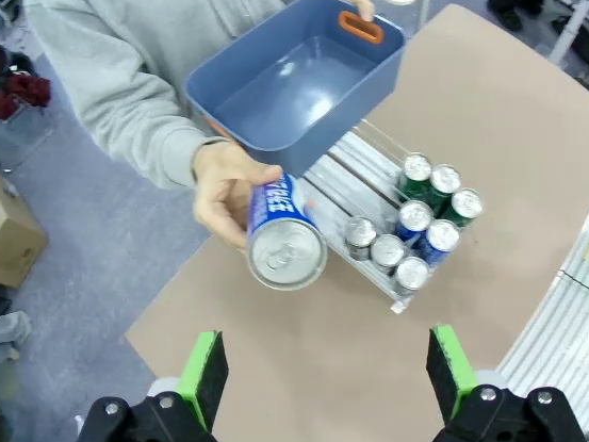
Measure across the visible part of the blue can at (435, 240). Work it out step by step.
Physical size ~ 5.0 cm
Edges: (426, 233), (451, 252)
Size in pixels = sqrt((451 - 426)**2 + (252 - 233)**2) = 31 px
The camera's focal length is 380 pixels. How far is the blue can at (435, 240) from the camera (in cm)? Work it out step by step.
Distance = focal length * physical size / size in pixels = 380 * 5.0 / 31 = 61.3 cm
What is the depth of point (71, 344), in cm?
155.5
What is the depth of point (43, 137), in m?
1.974
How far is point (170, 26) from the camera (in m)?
0.483
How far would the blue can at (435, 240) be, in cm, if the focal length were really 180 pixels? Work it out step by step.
Distance = focal length * physical size / size in pixels = 180 * 5.0 / 31 = 29.0 cm
